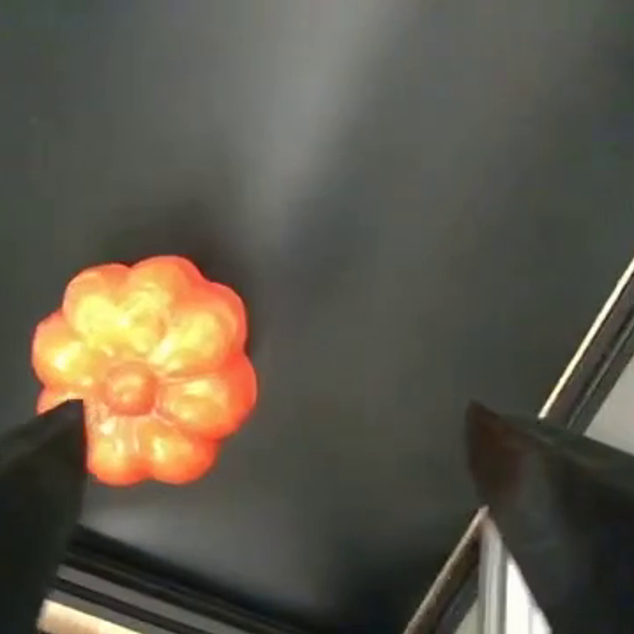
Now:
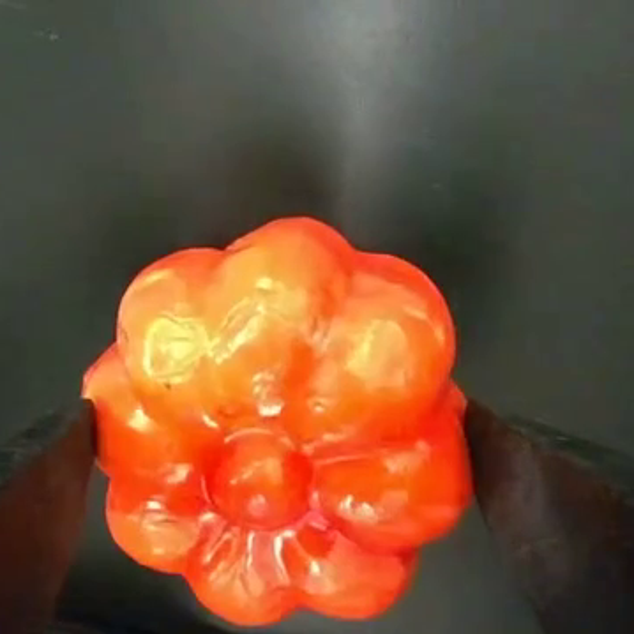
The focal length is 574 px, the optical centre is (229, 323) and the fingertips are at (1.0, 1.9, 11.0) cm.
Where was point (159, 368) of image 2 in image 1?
[85, 323]
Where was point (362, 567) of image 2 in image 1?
[183, 445]
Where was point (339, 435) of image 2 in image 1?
[177, 368]
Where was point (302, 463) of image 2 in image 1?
[155, 381]
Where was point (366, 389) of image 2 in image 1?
[194, 347]
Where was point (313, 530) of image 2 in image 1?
[156, 419]
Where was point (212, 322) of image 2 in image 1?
[117, 303]
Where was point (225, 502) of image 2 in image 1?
[110, 399]
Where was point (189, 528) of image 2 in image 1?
[89, 412]
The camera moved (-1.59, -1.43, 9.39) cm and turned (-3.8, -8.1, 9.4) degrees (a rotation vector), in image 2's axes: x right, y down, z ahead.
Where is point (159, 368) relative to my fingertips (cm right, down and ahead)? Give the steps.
In image 1: (85, 323)
Lens distortion: small
With the camera's turn undone = (85, 323) rotated by (3.8, 8.1, -9.4) degrees = (167, 302)
Disparity in y = 302 − 368 = -66 px
Pixels from centre = 302 − 323 = -21 px
Depth = (focal length × move down − pixels from centre × move ahead) ÷ disparity = (574 × (-1.43) − (-21) × 9.39) ÷ (-66) = (-820.82 − (-197.19)) ÷ (-66) = -623.63 ÷ (-66) = 9.4 cm
Right of the camera = (x − centre x) × depth ÷ focal length = (159 − 229) × 9.4 ÷ 574 = -1.1 cm
Down from the camera = (y − centre y) × depth ÷ focal length = (368 − 323) × 9.4 ÷ 574 = 0.7 cm
Offset = (right, down, depth) − fingertips = (-1.1, 0.7, 9.4) − (1.0, 1.9, 11.0) = (-2.1, -1.2, -1.6) cm
Would closing now pinch that exact spot? maybe
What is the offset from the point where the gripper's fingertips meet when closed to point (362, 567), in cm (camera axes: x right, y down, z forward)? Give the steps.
In image 1: (183, 445)
Lens distortion: small
With the camera's turn undone = (183, 445) rotated by (3.8, 8.1, -9.4) degrees = (281, 405)
Disparity in y = 405 − 567 = -162 px
Pixels from centre = 405 − 323 = 82 px
Depth = (focal length × move down − pixels from centre × move ahead) ÷ disparity = (574 × (-1.43) − 82 × 9.39) ÷ (-162) = (-820.82 − 769.98) ÷ (-162) = -1590.8 ÷ (-162) = 9.8 cm
Right of the camera = (x − centre x) × depth ÷ focal length = (362 − 229) × 9.8 ÷ 574 = 2.3 cm
Down from the camera = (y − centre y) × depth ÷ focal length = (567 − 323) × 9.8 ÷ 574 = 4.2 cm
Offset = (right, down, depth) − fingertips = (2.3, 4.2, 9.8) − (1.0, 1.9, 11.0) = (1.3, 2.3, -1.2) cm
Would closing now pinch that exact spot? maybe
